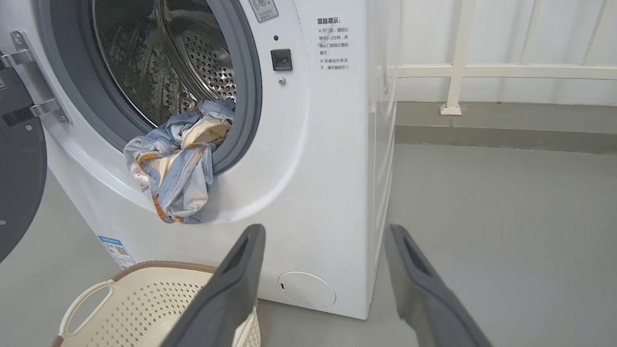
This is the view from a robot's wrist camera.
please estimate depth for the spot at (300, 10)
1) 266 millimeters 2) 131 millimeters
1)
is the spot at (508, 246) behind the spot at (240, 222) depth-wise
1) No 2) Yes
2)
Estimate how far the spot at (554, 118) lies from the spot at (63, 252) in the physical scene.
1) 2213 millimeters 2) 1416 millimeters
2)
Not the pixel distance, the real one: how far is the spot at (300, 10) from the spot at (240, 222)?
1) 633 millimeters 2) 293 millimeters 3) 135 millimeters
2)
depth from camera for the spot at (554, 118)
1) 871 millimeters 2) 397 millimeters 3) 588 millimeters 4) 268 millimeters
1)
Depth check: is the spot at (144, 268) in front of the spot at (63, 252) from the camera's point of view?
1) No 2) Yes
2)
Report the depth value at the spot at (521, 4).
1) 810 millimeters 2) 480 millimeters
1)
